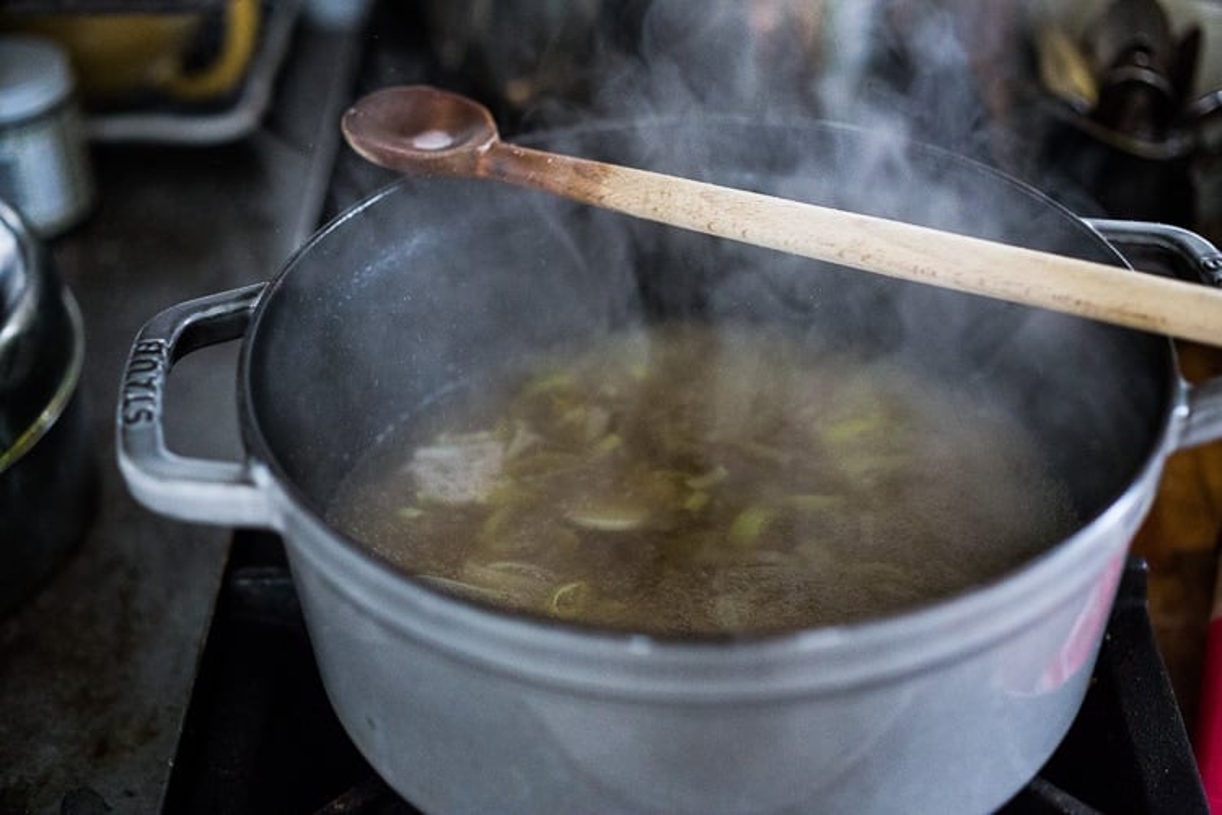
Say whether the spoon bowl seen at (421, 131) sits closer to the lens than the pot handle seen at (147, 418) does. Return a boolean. false
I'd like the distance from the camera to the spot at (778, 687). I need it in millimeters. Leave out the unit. 479
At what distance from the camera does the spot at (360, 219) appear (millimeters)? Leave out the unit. 643
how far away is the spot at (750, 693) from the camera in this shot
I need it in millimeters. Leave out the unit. 479
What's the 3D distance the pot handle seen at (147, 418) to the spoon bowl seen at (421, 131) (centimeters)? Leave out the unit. 18.1
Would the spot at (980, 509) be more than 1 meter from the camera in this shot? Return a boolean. false
